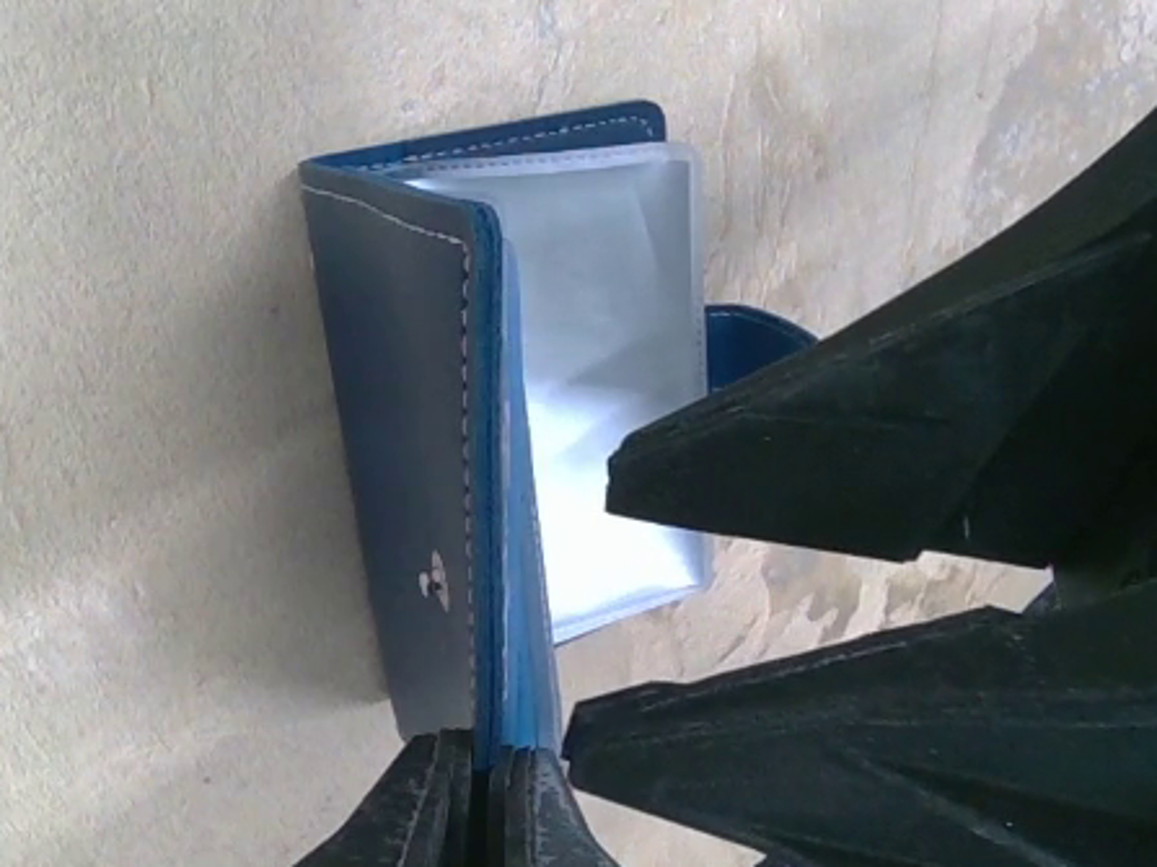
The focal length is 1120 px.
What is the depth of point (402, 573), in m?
0.198
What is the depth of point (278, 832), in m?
0.217
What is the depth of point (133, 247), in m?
0.169
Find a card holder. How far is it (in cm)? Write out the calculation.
Location: (555, 376)
Opposite edges: (532, 121), (615, 619)
Size in the image = sqrt((615 - 532)^2 + (619 - 121)^2) = 505 px
True size ≈ 10.0 cm
Distance from the camera = focal length * true size / size in the image = 1120 * 10.0 / 505 = 22.2 cm
